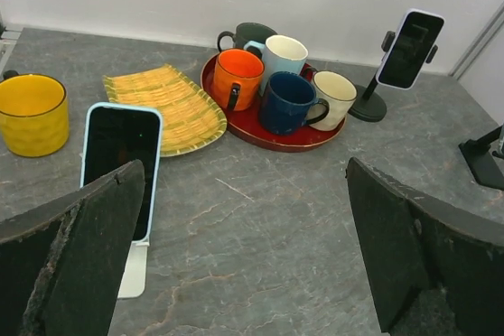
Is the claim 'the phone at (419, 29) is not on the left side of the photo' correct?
yes

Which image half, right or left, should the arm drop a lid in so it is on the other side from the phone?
left

